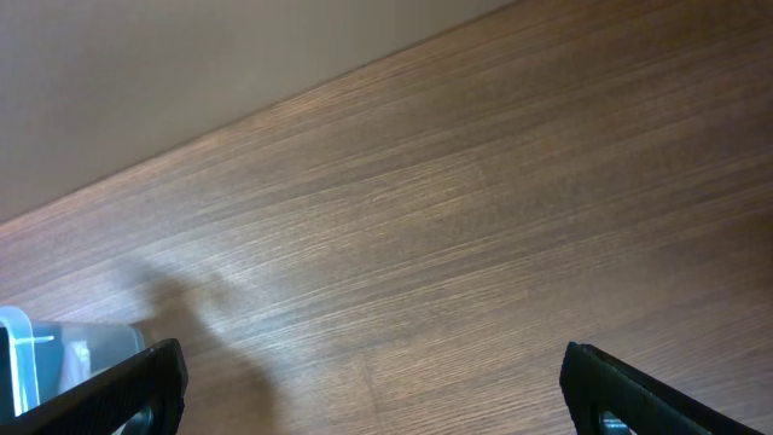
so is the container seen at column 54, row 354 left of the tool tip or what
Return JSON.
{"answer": true}

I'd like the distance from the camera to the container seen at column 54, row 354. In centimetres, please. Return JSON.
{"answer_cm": 30.5}

